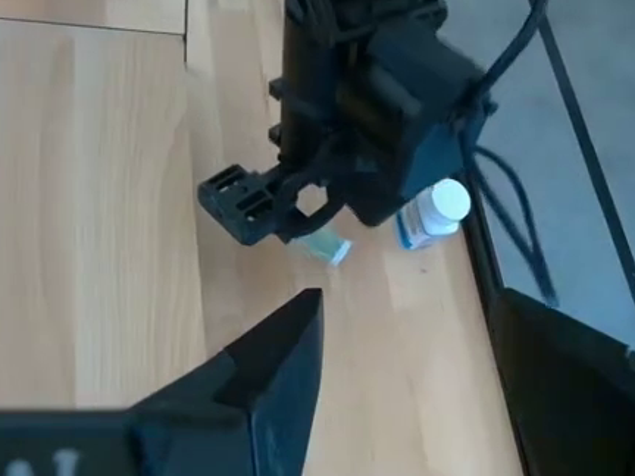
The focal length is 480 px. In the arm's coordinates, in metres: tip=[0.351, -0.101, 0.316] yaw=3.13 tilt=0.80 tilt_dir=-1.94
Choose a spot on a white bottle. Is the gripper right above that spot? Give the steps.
White bottle: at (431, 216)
Going straight down, the gripper lands at: (244, 384)
Gap right in the picture ≈ 0.147 m
Gap up in the picture ≈ 0.144 m
Picture right, in the arm's axes = (cos(yaw), sin(yaw)) = (cos(3.13), sin(3.13)) = (-1.000, 0.012)
Picture up, in the arm's axes = (-sin(yaw), cos(yaw)) = (-0.012, -1.000)
Move = gap right * picture right + gap up * picture up = 0.147 * (-1.000, 0.012) + 0.144 * (-0.012, -1.000) = (-0.149, -0.142) m
Goal = tip + move = (0.351, -0.101) + (-0.149, -0.142) = (0.202, -0.243) m
Distance to move = sqrt((-0.149)^2 + (-0.142)^2) = 0.206 m
Lined up (within 0.02 m)? 0.206 >= 0.02, so no
